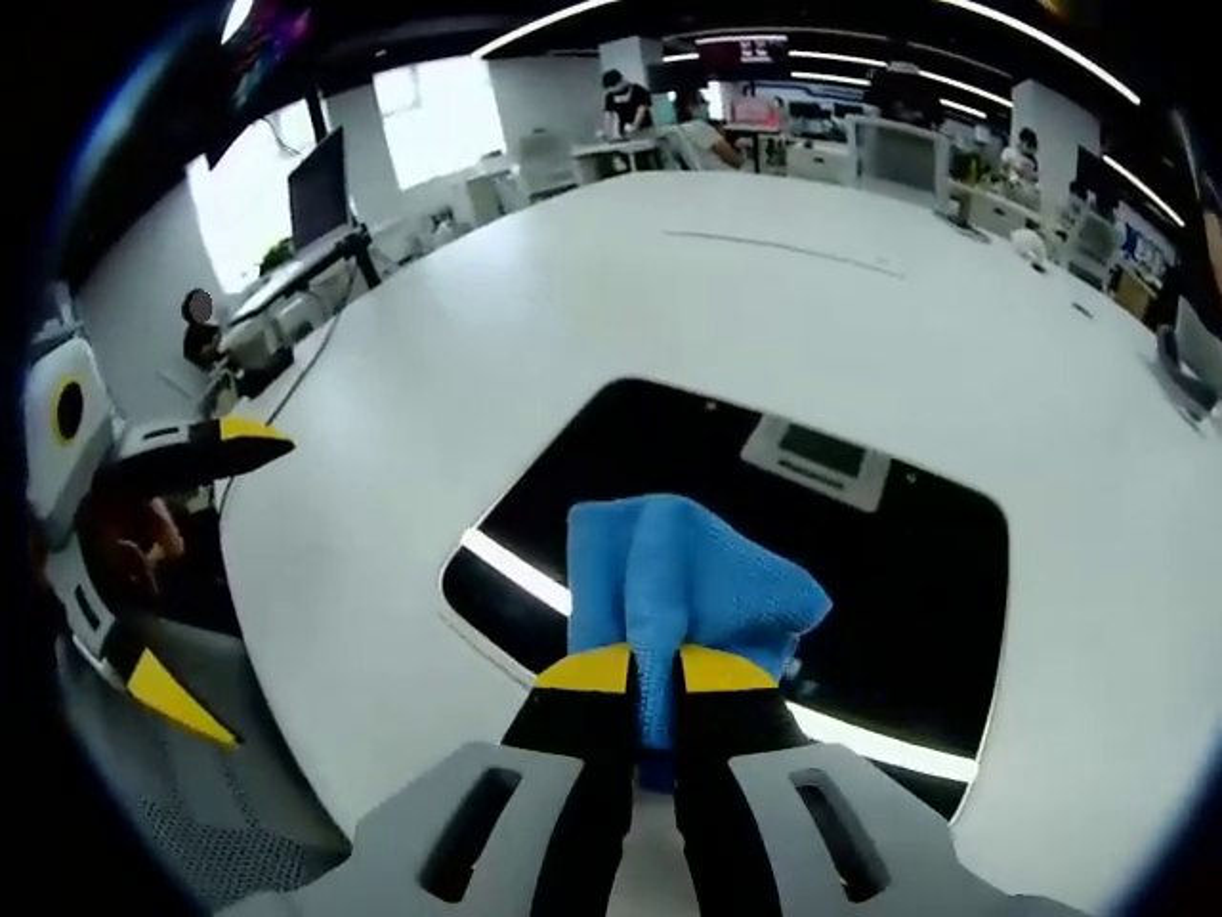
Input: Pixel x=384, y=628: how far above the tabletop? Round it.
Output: 0cm
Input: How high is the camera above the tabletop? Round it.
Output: 14cm
